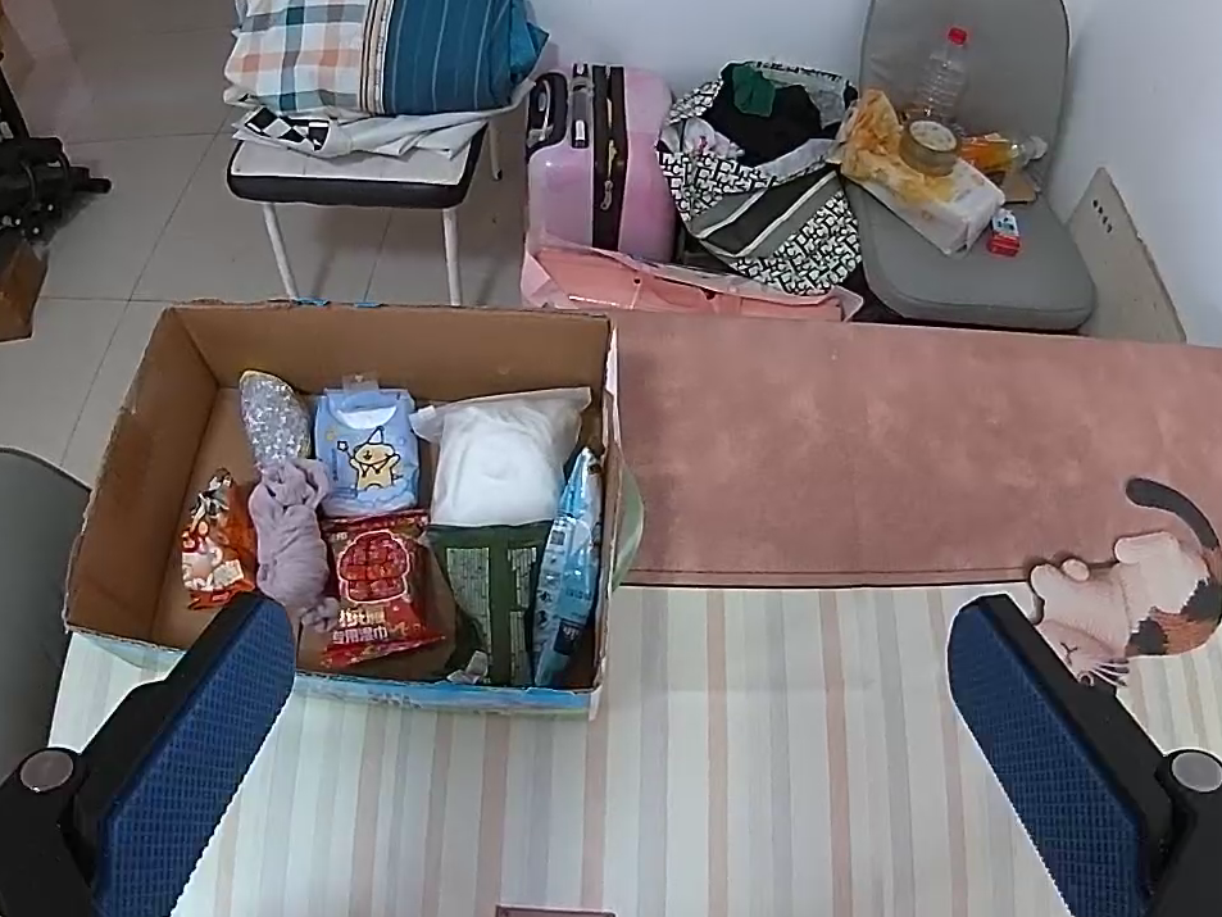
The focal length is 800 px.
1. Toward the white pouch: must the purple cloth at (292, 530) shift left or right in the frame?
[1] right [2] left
[1] right
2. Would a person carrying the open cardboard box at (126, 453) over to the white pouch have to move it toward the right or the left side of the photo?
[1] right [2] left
[1] right
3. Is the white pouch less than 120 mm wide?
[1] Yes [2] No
[1] Yes
